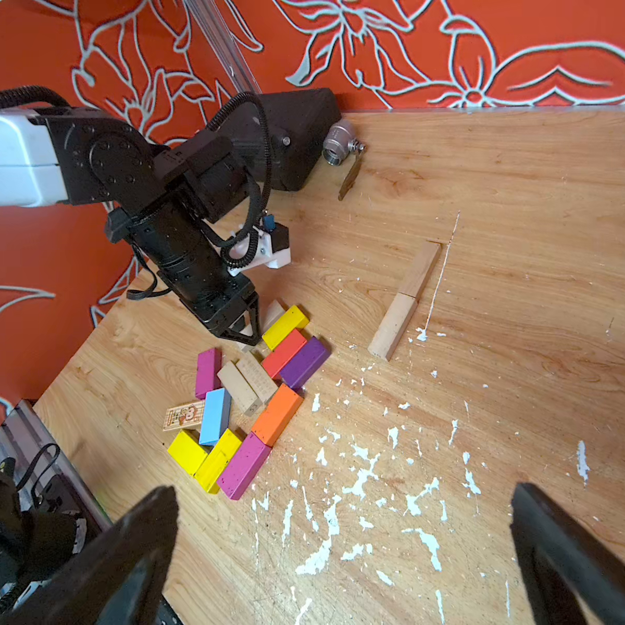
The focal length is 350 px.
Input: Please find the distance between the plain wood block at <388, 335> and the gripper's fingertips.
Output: 307 mm
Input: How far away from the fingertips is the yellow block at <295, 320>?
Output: 369 mm
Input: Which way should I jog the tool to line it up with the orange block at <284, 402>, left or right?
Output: left
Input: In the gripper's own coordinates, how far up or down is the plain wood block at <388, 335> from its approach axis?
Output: 118 mm down
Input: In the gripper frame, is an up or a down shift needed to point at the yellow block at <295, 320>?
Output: down
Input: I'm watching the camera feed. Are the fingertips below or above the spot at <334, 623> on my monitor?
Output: above
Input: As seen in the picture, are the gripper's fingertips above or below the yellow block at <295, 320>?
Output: below
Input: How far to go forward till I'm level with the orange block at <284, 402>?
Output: 250 mm
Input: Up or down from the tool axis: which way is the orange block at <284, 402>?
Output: down
